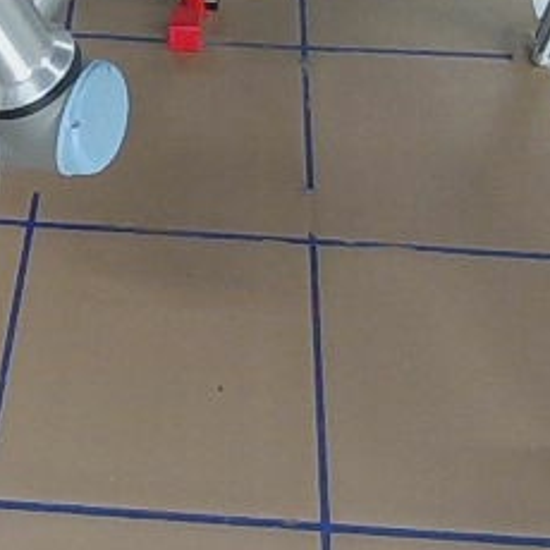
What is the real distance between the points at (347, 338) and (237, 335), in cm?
14.3
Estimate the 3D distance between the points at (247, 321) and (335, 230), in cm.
20.5
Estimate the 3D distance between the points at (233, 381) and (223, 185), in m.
0.320
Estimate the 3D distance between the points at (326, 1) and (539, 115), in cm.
40.6
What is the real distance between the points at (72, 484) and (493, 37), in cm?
102.6
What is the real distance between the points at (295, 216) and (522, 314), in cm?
32.9
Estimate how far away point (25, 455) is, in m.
1.057
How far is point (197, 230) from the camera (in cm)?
124.8
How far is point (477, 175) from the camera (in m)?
1.310
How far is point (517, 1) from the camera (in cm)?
153.5
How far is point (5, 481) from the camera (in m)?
1.037
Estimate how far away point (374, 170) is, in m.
1.313
